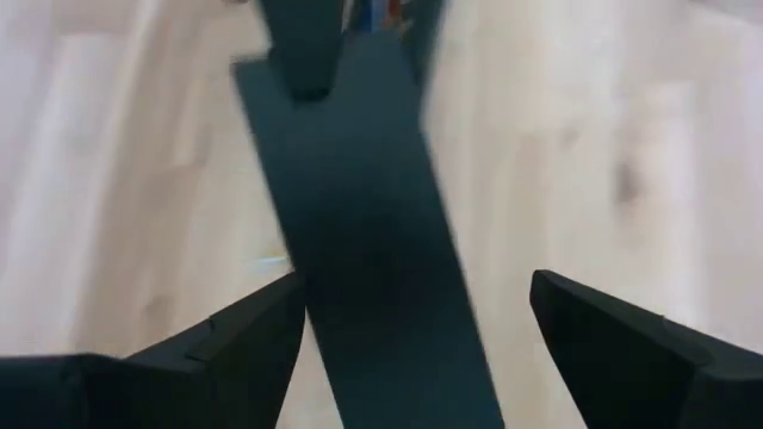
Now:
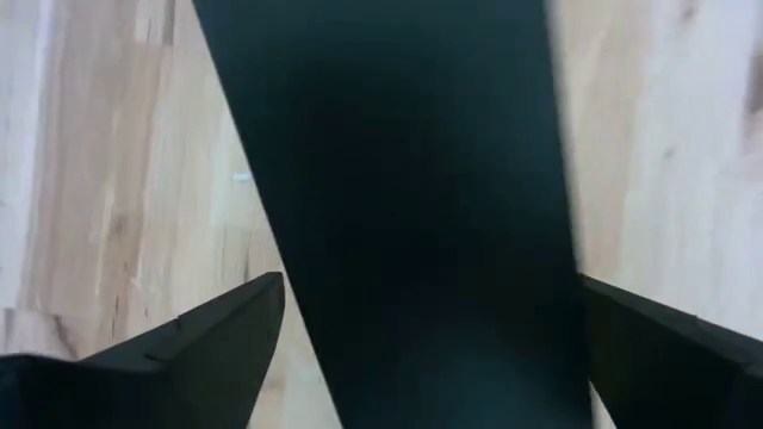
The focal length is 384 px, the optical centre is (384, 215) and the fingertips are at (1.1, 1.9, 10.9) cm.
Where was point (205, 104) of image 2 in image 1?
[231, 208]
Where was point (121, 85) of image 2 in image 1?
[164, 196]
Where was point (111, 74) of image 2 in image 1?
[157, 189]
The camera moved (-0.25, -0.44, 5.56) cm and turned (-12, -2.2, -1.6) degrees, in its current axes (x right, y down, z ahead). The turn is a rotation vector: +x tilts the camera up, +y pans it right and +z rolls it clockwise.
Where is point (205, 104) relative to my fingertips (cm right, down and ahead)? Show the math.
Match in image 1: (231, 208)
Lens distortion: small
Without the rotation = (231, 208) rotated by (12, 2.2, 1.6) degrees = (245, 123)
Parallax in x = 245 − 205 = 40 px
Pixels from centre = 245 − 384 = -139 px
Depth = (focal length × move right − pixels from centre × move ahead) ÷ parallax = (384 × (-0.25) − (-139) × 5.56) ÷ 40 = (-96 − (-772.84)) ÷ 40 = 676.84 ÷ 40 = 16.9 cm
Right of the camera = (x − centre x) × depth ÷ focal length = (205 − 384) × 16.9 ÷ 384 = -7.9 cm
Down from the camera = (y − centre y) × depth ÷ focal length = (104 − 215) × 16.9 ÷ 384 = -4.9 cm
From the fingertips = (right, down, depth) − fingertips = (-7.9, -4.9, 16.9) − (1.1, 1.9, 10.9) = (-9.0, -6.8, 6.0) cm
Would the fingertips close on that exact spot? no
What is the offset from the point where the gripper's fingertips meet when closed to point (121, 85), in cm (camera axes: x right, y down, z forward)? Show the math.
Match in image 1: (164, 196)
Lens distortion: small
Without the rotation = (164, 196) rotated by (12, 2.2, 1.6) degrees = (178, 108)
Parallax in x = 178 − 121 = 57 px
Pixels from centre = 178 − 384 = -206 px
Depth = (focal length × move right − pixels from centre × move ahead) ÷ parallax = (384 × (-0.25) − (-206) × 5.56) ÷ 57 = (-96 − (-1145.36)) ÷ 57 = 1049.36 ÷ 57 = 18.4 cm
Right of the camera ≈ -12.8 cm
Down from the camera ≈ -6.3 cm
From the fingertips = (right, down, depth) − fingertips = (-12.8, -6.3, 18.4) − (1.1, 1.9, 10.9) = (-13.9, -8.2, 7.5) cm
Would the fingertips close on that exact spot? no
